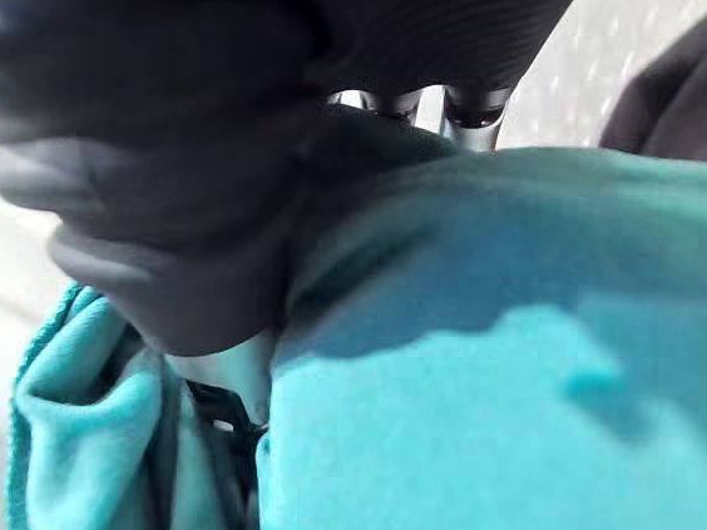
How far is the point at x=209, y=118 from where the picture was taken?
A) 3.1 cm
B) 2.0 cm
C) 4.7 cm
C
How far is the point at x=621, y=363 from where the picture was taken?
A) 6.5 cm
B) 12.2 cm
A
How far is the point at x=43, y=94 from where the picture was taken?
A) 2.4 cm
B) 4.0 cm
B
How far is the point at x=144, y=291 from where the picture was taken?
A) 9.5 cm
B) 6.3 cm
B
